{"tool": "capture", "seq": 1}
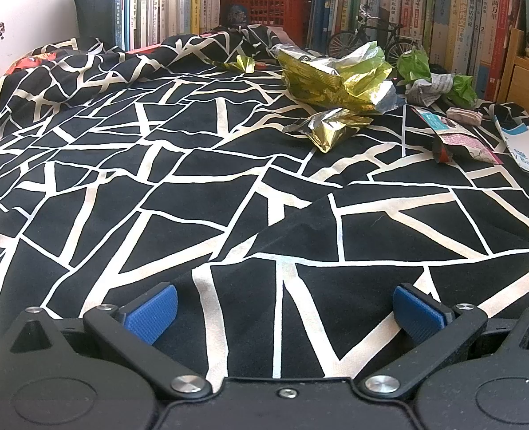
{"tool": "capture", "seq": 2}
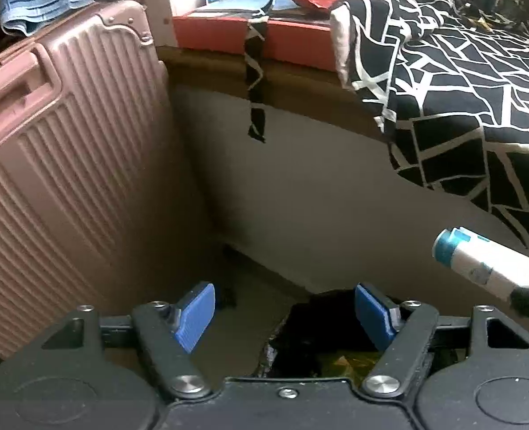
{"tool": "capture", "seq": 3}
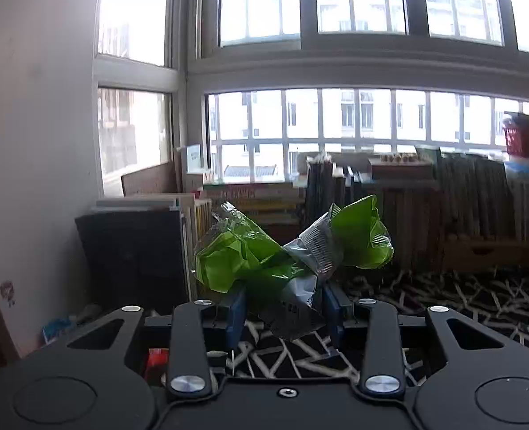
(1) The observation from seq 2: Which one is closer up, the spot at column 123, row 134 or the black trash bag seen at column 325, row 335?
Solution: the spot at column 123, row 134
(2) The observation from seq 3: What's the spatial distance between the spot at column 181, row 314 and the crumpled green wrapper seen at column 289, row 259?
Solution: 7.8 centimeters
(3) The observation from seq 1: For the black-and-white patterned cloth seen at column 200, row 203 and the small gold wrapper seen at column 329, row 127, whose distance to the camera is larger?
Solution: the small gold wrapper
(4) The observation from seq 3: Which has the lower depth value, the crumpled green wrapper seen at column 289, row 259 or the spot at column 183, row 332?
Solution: the spot at column 183, row 332
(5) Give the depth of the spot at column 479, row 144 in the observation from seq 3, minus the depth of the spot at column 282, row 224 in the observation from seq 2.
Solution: 26.9 centimeters
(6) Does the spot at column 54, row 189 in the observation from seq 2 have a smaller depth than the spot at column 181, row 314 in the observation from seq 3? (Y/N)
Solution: N
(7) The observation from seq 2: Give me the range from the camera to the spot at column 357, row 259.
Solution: 59.8 centimeters
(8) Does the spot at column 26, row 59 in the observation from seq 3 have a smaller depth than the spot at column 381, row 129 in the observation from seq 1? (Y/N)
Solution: N
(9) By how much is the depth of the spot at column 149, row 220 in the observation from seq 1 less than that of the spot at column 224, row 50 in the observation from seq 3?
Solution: 78.0 centimeters
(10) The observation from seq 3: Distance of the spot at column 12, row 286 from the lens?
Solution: 41.8 centimeters
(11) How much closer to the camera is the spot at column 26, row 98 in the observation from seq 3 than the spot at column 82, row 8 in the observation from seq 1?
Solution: 9.3 centimeters
